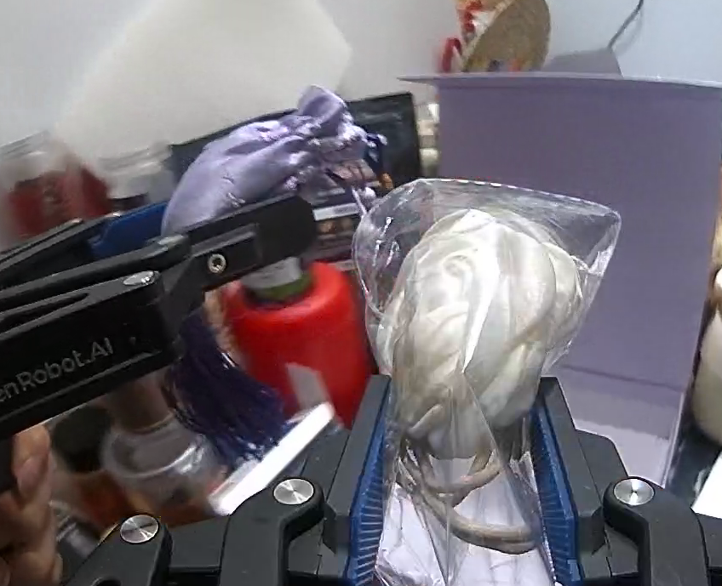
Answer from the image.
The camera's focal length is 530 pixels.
I'd like the distance from the camera to the red bottle @ (x=295, y=337).
Roughly 37.5 cm.

Estimate depth: the surface at (x=229, y=58).
Roughly 50.7 cm.

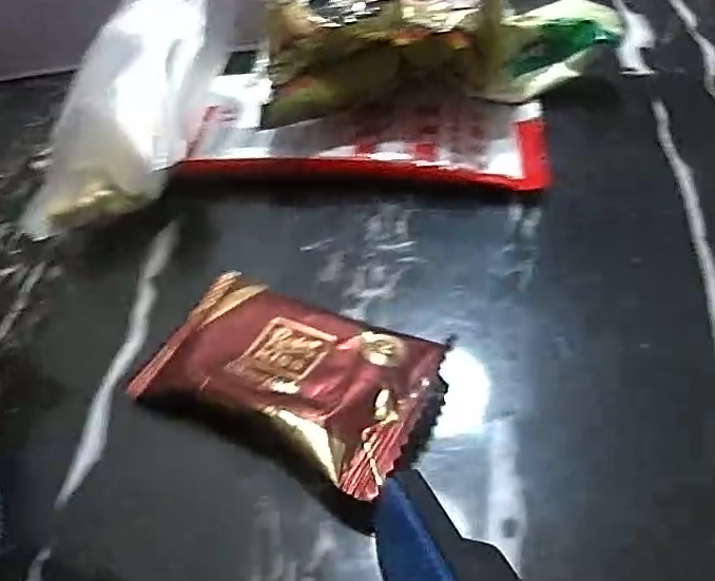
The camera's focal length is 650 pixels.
I'd like the distance from the camera to the surface at (x=631, y=101).
Roughly 20.6 cm.

Estimate depth: the brown chocolate packet @ (x=292, y=391).
Roughly 13.6 cm.

